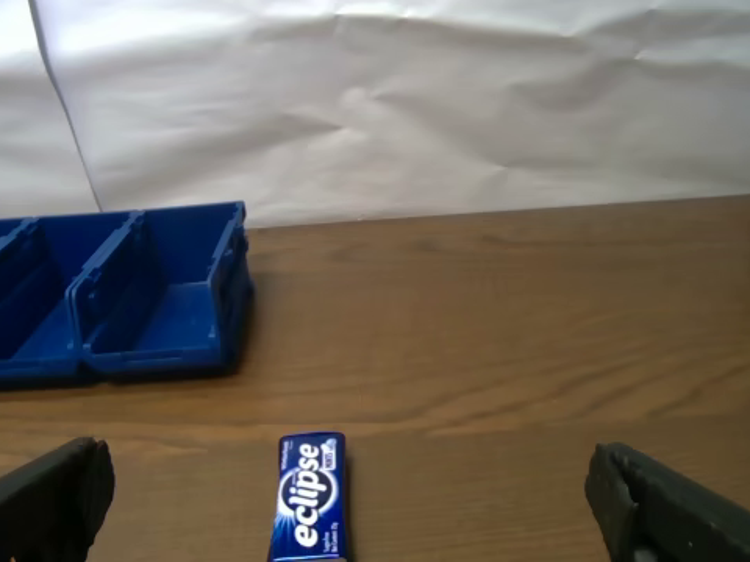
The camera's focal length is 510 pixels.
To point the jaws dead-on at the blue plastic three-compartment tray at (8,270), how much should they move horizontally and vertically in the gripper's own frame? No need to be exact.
Aligning the claw with the blue plastic three-compartment tray at (8,270) in the gripper's own frame takes 29 cm to the left and 11 cm down.
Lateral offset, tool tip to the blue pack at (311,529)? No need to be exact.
2 cm to the left to line up with the blue pack at (311,529).
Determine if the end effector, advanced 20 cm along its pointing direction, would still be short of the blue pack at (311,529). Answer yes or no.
No.
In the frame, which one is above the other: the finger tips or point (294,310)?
Point (294,310) appears above the finger tips in the frame.
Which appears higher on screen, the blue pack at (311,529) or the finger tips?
In the picture, the finger tips appear higher than the blue pack at (311,529).
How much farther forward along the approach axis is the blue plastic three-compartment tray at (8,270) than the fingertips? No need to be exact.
The blue plastic three-compartment tray at (8,270) is 30 cm ahead.
